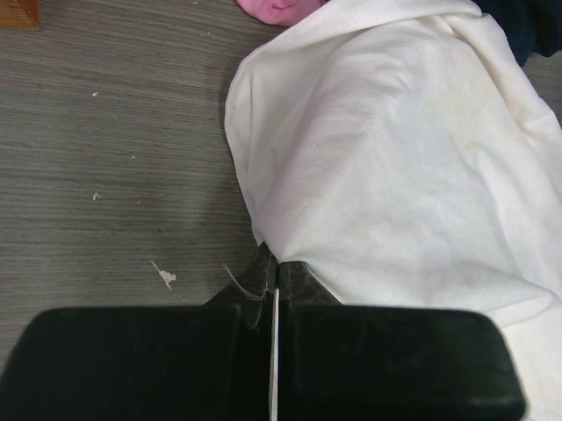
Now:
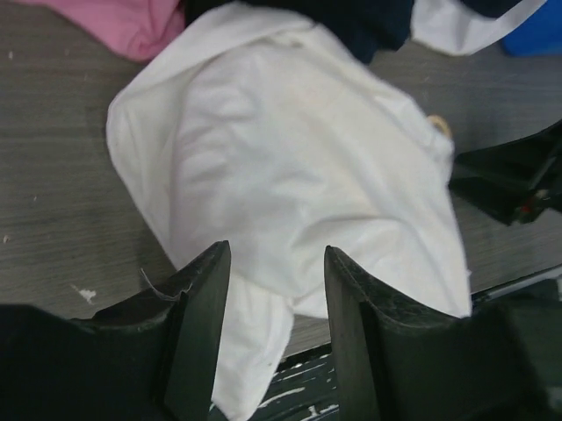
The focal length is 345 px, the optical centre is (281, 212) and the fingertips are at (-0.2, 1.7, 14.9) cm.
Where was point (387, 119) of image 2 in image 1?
[532, 151]
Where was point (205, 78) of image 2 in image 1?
[354, 50]
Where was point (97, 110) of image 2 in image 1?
[214, 70]
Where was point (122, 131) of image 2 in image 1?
[242, 95]
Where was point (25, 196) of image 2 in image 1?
[124, 153]
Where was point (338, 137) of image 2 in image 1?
[484, 155]
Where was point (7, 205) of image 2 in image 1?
[103, 160]
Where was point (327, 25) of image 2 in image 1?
[495, 19]
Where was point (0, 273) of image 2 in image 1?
[83, 234]
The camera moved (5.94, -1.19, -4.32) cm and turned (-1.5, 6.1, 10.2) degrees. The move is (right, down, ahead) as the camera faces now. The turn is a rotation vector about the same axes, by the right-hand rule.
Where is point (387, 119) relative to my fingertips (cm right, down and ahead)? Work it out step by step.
Match in image 1: (532, 151)
Lens distortion: small
Corrected for the turn = (532, 151) rotated by (1.5, -6.1, -10.2) degrees = (467, 108)
Parallax in x = 467 - 387 = 80 px
Pixels from centre = 467 - 281 = 186 px
Depth = (focal length * move right - pixels from centre * move ahead) / parallax = (345 * 5.94 - 186 * (-4.32)) / 80 = (2049.3 - (-803.52)) / 80 = 2852.82 / 80 = 35.7 cm
Right of the camera = (x - centre x) * depth / focal length = (387 - 281) * 35.7 / 345 = 11.0 cm
Down from the camera = (y - centre y) * depth / focal length = (119 - 212) * 35.7 / 345 = -9.6 cm
Offset = (right, down, depth) - fingertips = (11.0, -9.6, 35.7) - (-0.2, 1.7, 14.9) = (11.2, -11.3, 20.8) cm
Would the fingertips close on that exact spot? no
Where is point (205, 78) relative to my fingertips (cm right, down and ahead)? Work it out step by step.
Match in image 1: (354, 50)
Lens distortion: small
Corrected for the turn = (354, 50) rotated by (1.5, -6.1, -10.2) degrees = (287, 34)
Parallax in x = 287 - 205 = 82 px
Pixels from centre = 287 - 281 = 6 px
Depth = (focal length * move right - pixels from centre * move ahead) / parallax = (345 * 5.94 - 6 * (-4.32)) / 82 = (2049.3 - (-25.92)) / 82 = 2075.22 / 82 = 25.3 cm
Right of the camera = (x - centre x) * depth / focal length = (205 - 281) * 25.3 / 345 = -5.6 cm
Down from the camera = (y - centre y) * depth / focal length = (78 - 212) * 25.3 / 345 = -9.8 cm
Offset = (right, down, depth) - fingertips = (-5.6, -9.8, 25.3) - (-0.2, 1.7, 14.9) = (-5.4, -11.5, 10.4) cm
Would the fingertips close on that exact spot? no
